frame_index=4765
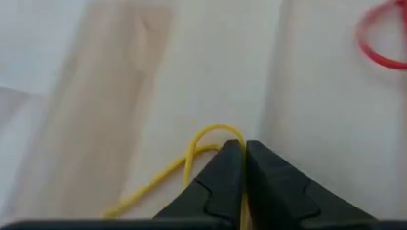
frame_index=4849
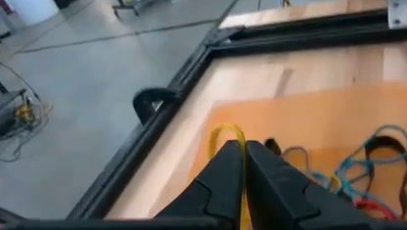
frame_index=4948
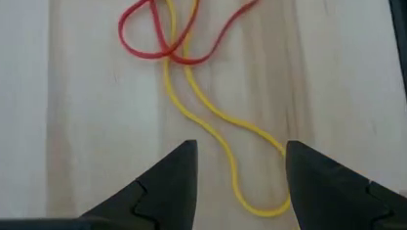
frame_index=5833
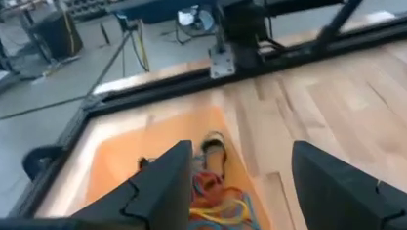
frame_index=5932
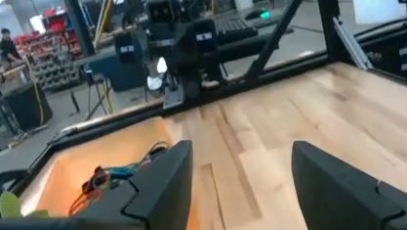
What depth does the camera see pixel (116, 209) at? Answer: 0.062 metres.
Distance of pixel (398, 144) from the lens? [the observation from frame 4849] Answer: 0.279 metres.
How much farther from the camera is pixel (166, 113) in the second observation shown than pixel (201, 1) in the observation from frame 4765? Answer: 0.350 metres.
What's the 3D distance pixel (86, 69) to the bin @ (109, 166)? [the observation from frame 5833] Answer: 3.708 metres.
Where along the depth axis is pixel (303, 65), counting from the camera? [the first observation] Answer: 0.098 metres.
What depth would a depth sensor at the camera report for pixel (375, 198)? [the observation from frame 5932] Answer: 0.066 metres.
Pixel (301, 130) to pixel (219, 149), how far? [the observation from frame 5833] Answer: 0.124 metres.
